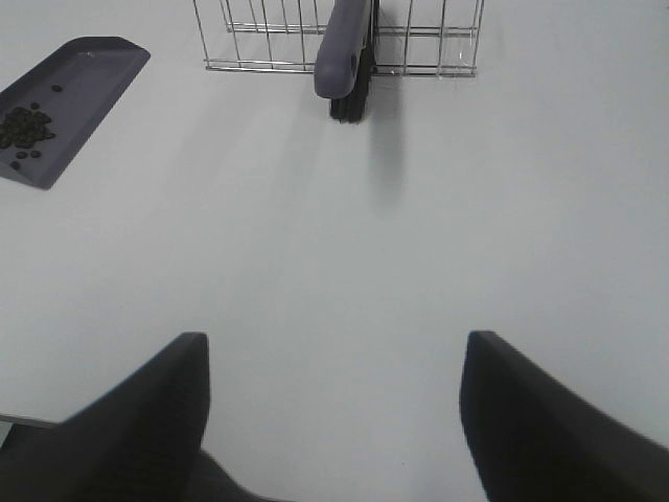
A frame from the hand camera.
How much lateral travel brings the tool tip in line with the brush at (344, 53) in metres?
Right by 0.013 meters

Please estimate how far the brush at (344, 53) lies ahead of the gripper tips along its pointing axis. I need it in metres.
0.285 meters

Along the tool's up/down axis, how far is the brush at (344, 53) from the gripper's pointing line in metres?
Up by 0.058 meters

